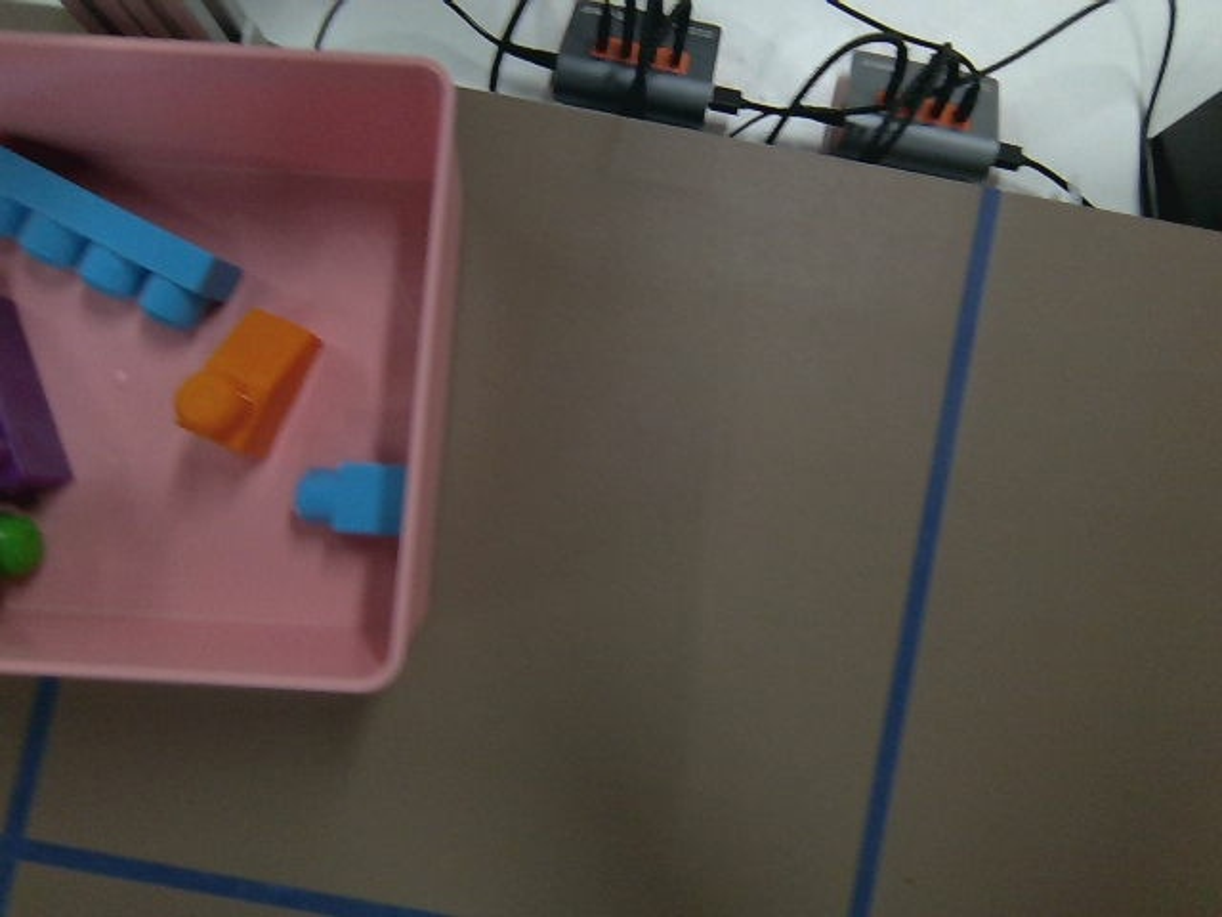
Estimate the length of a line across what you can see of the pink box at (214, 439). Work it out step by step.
Actual span ≈ 23.9 cm
Edges: (202, 682), (234, 49)
Span in pixels = sqrt((234 - 202)^2 + (682 - 49)^2) = 634 px
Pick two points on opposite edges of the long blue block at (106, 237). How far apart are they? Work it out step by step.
Actual span ≈ 3.7 cm
Edges: (86, 279), (122, 208)
Span in pixels = sqrt((122 - 86)^2 + (279 - 208)^2) = 80 px
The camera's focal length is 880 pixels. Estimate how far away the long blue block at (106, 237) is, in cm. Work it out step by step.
Depth = focal length * actual span / span in pixels = 880 * 3.7 / 80 = 40.7 cm
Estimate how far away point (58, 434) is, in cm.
41.4
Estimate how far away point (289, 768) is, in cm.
41.0
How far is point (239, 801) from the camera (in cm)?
40.8
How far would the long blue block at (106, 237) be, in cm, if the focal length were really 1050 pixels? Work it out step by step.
Depth = focal length * actual span / span in pixels = 1050 * 3.7 / 80 = 48.6 cm
